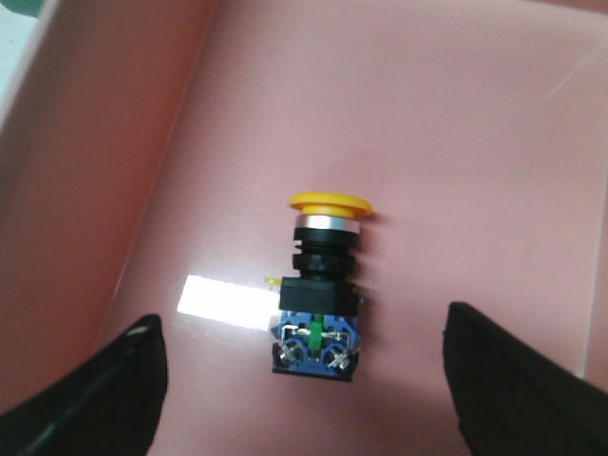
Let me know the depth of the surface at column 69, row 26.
The surface at column 69, row 26 sits about 0.163 m away.
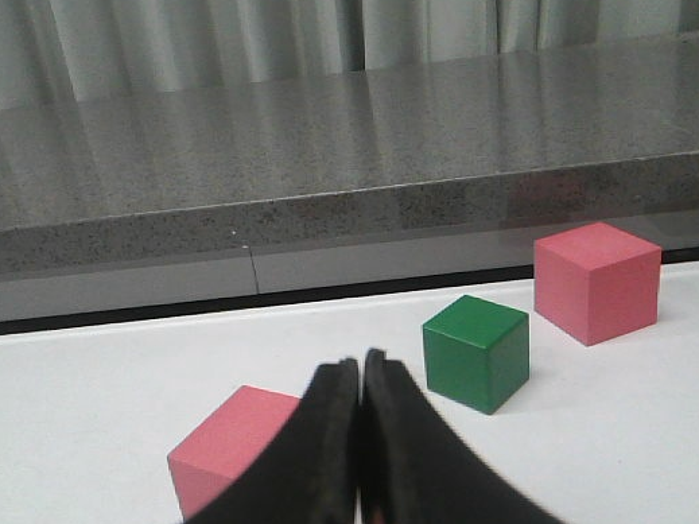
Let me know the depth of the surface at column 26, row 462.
The surface at column 26, row 462 sits about 0.421 m away.
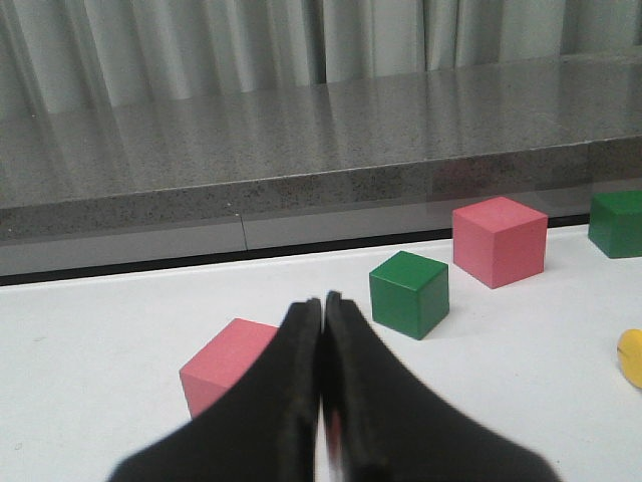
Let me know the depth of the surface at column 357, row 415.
The surface at column 357, row 415 sits about 0.072 m away.
